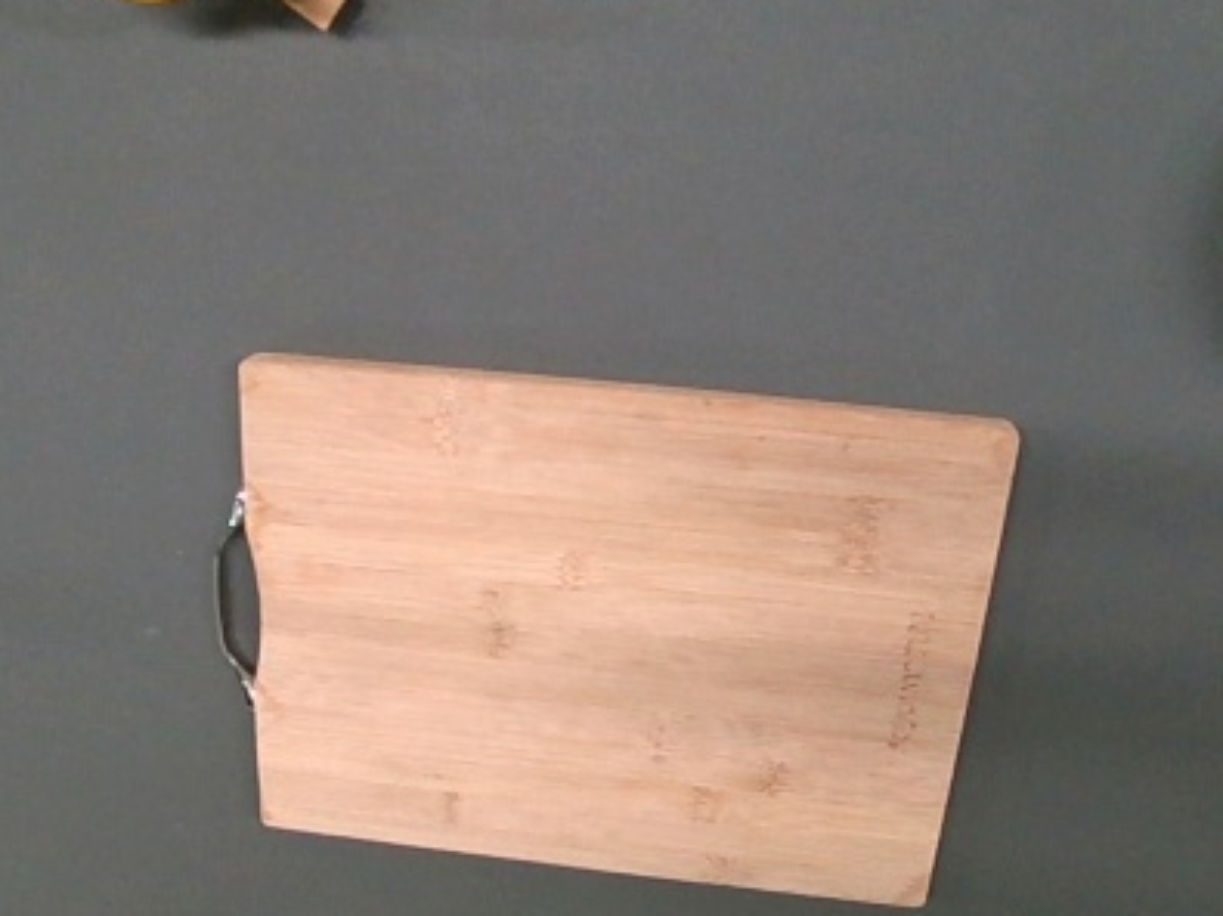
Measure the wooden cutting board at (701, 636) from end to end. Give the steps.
Physical span: about 32.5 cm
Edge pixels: (260, 591), (974, 665)
Span in the image = sqrt((974 - 260)^2 + (665 - 591)^2) = 718 px
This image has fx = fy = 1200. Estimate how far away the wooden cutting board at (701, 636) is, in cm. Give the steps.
Depth = focal length * physical span / span in the image = 1200 * 32.5 / 718 = 54.3 cm
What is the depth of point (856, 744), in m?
0.549
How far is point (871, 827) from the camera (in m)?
0.563
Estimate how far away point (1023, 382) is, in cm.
49.4
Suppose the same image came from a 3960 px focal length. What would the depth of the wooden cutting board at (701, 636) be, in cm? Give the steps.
Depth = focal length * physical span / span in the image = 3960 * 32.5 / 718 = 179.2 cm
